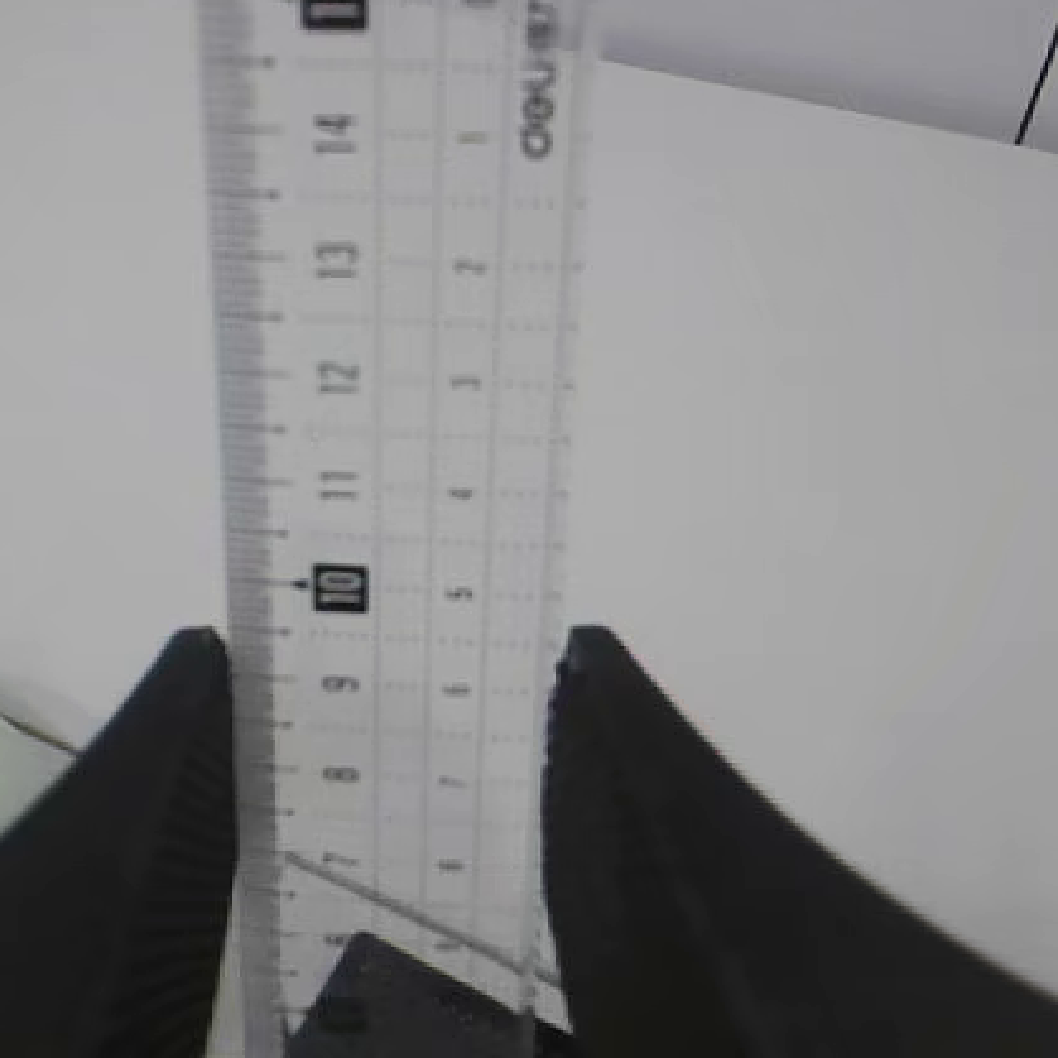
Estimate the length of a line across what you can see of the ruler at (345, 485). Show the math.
True span: about 3.0 cm
Opposite edges: (223, 489), (564, 480)
Span in pixels = sqrt((564 - 223)^2 + (489 - 480)^2) = 341 px
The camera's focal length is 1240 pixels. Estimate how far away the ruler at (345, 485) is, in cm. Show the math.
Depth = focal length * true span / span in pixels = 1240 * 3.0 / 341 = 10.9 cm
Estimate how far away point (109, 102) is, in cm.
73.5
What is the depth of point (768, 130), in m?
0.71
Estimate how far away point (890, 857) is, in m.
0.35
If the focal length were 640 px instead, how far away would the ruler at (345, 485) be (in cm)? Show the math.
Depth = focal length * true span / span in pixels = 640 * 3.0 / 341 = 5.6 cm
